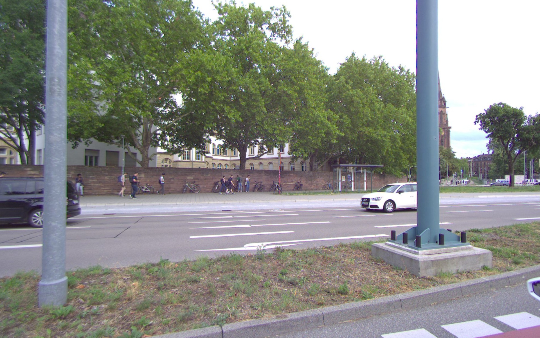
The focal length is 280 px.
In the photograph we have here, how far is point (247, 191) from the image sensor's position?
24.9 m

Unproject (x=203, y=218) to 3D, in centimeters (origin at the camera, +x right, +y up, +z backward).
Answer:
(-267, -180, -1085)

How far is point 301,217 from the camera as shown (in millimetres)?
10820

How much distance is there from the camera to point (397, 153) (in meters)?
42.9

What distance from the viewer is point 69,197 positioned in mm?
9479

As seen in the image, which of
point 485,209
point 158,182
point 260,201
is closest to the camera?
point 485,209

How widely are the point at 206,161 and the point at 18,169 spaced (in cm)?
4239

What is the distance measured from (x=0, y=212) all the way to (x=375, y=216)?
42.8 ft

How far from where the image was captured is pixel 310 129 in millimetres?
27866

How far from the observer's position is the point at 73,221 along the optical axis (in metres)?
10.1

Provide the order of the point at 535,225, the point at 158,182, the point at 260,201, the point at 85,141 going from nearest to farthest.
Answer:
the point at 535,225
the point at 260,201
the point at 158,182
the point at 85,141

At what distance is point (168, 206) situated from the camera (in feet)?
51.7

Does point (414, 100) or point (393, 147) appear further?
point (393, 147)

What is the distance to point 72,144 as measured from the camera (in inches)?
930

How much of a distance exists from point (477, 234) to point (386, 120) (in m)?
30.5

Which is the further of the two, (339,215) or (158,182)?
(158,182)

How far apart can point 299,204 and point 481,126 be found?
35680 mm

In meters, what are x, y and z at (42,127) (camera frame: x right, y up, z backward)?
(-2.38, 0.43, -2.86)

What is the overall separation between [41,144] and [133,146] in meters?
27.2

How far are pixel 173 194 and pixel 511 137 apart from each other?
139ft

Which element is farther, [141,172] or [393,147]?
[393,147]

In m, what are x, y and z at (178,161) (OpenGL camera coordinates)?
(-17.90, 1.82, -53.05)

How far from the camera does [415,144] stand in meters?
4.56
